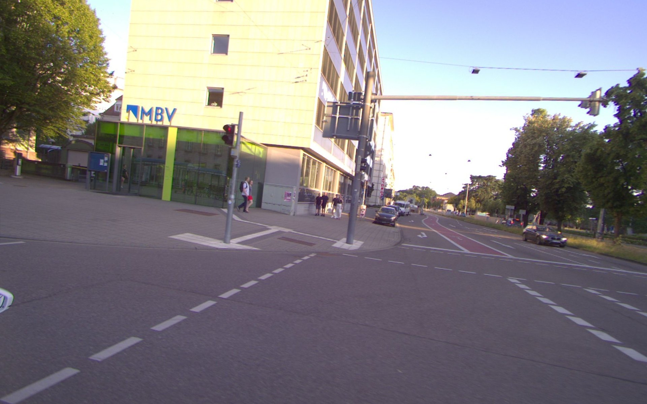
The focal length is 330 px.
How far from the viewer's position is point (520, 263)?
44.2 feet

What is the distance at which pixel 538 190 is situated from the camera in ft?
167

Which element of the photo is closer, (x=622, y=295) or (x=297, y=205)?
(x=622, y=295)

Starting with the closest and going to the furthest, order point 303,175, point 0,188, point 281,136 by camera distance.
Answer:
point 0,188, point 281,136, point 303,175

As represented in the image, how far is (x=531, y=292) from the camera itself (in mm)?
8160

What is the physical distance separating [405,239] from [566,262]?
7.66 metres

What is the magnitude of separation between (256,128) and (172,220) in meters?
11.2

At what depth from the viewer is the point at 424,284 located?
750cm

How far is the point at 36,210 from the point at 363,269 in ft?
32.7

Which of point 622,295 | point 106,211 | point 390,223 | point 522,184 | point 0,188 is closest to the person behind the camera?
point 622,295

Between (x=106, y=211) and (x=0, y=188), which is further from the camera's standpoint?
(x=0, y=188)

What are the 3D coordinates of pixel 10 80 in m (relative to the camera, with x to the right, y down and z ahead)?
(-17.40, -6.95, 18.43)

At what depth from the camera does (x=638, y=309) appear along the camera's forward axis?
7521 mm

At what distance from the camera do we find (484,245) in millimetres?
20733

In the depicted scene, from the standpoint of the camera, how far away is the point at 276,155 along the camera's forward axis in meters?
21.3

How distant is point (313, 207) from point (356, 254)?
1576cm

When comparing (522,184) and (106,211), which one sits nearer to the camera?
(106,211)

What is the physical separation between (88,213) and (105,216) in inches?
30.5

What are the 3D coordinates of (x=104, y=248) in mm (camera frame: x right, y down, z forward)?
(-4712, 777, 7118)

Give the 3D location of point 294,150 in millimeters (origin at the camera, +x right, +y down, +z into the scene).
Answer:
(-1969, -3655, 21065)

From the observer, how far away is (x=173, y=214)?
1305cm

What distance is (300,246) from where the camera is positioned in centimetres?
1091

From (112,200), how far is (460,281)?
14.7 m
